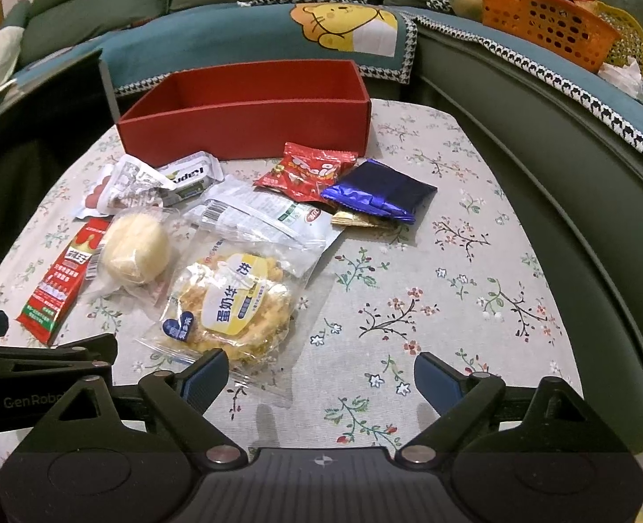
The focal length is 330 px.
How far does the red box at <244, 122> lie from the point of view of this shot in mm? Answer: 320 millimeters
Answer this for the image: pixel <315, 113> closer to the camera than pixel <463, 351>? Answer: no
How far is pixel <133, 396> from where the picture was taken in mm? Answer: 74 millimeters
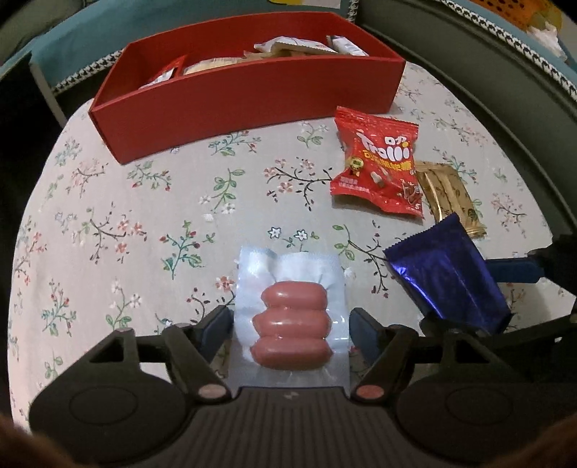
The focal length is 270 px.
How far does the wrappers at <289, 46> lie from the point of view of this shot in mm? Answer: 207 millimeters
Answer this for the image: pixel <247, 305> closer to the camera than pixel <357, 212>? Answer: yes
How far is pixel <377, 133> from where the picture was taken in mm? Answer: 213 millimeters
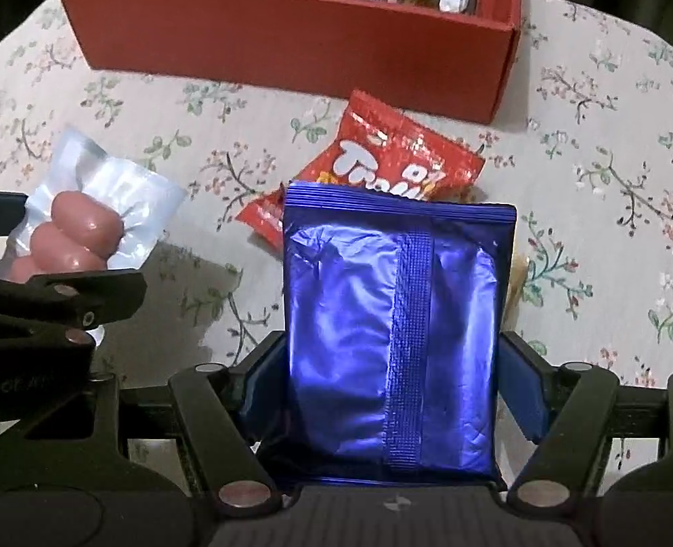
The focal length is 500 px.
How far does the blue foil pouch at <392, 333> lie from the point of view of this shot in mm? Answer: 136 millimeters
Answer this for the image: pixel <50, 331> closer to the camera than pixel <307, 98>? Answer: yes
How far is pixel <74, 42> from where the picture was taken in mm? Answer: 331 millimeters
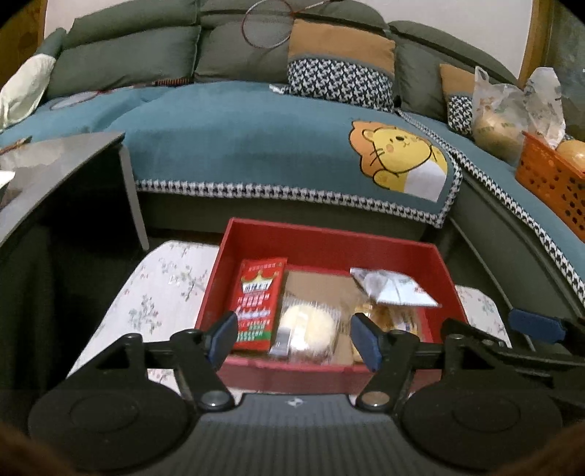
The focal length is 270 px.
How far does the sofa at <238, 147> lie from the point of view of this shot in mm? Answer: 456 millimeters
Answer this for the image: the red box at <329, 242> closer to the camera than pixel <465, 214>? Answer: yes
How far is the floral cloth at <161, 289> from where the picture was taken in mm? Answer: 320 millimeters
